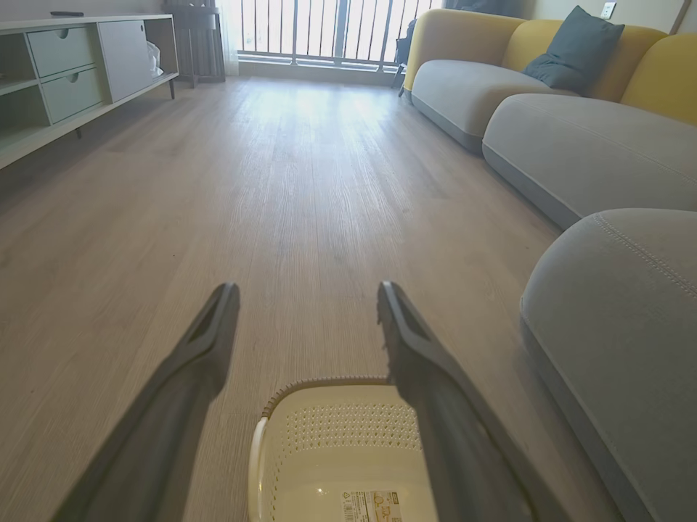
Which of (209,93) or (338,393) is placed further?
(209,93)

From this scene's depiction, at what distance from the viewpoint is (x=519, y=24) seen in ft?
7.719

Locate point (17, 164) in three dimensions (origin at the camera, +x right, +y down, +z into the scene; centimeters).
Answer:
(-131.2, -38.2, 126.6)

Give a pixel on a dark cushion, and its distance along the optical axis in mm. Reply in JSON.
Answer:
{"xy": [571, 48], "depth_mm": 1726}

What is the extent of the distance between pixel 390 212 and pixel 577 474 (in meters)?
0.872

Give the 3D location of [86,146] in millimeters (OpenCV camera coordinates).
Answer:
(-1178, -519, 1479)

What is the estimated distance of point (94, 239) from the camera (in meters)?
0.935

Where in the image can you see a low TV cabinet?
(1, 95)

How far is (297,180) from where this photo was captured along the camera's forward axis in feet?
4.566

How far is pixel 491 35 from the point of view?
240.6 centimetres

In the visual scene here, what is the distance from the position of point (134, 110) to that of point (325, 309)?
6.468 feet

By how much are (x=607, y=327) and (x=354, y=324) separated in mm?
449

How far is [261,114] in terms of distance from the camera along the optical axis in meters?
2.138

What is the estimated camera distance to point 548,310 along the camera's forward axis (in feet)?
2.104

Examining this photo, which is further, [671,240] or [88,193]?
[88,193]

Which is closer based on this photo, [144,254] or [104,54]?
[144,254]

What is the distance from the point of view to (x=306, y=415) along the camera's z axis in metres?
0.507

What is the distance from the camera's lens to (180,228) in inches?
40.31

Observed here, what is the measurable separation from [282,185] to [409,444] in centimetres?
103.1
